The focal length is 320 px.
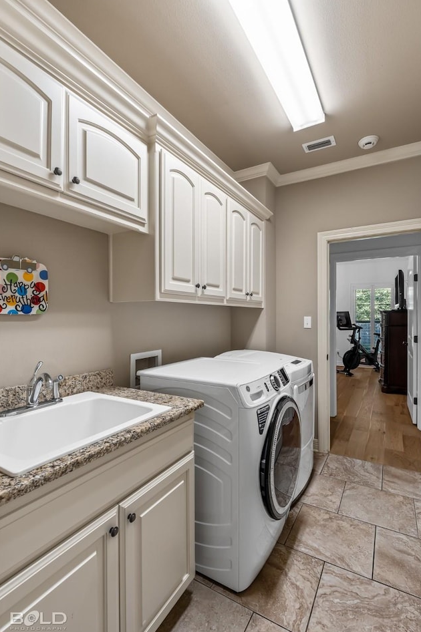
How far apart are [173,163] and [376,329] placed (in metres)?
7.53

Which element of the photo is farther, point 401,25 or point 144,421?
point 401,25

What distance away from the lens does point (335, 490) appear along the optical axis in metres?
2.36

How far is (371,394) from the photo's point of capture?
16.9 feet

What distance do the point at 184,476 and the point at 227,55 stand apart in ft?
6.57

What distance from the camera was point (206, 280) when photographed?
2.01 m

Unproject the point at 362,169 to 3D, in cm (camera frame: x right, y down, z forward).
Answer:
(128, -124, 272)

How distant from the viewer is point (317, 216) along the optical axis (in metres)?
2.91

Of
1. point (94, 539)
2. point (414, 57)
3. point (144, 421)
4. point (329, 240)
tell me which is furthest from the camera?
point (329, 240)

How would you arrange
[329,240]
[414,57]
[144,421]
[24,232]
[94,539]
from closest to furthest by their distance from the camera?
1. [94,539]
2. [144,421]
3. [24,232]
4. [414,57]
5. [329,240]

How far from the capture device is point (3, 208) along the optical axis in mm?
1301

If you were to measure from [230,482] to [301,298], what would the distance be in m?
1.90

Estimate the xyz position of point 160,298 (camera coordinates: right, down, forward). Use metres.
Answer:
(-0.26, -0.09, 1.66)

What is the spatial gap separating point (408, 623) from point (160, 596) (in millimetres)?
1050

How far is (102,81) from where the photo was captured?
1.29m

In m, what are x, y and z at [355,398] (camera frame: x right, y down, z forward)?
(2.20, 1.25, 4.90)

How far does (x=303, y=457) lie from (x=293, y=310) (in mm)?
1299

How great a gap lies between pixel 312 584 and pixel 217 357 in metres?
1.32

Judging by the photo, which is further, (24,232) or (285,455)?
(285,455)

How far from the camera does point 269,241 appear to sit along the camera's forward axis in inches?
117

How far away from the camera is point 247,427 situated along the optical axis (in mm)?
1442

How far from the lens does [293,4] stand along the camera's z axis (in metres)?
1.37
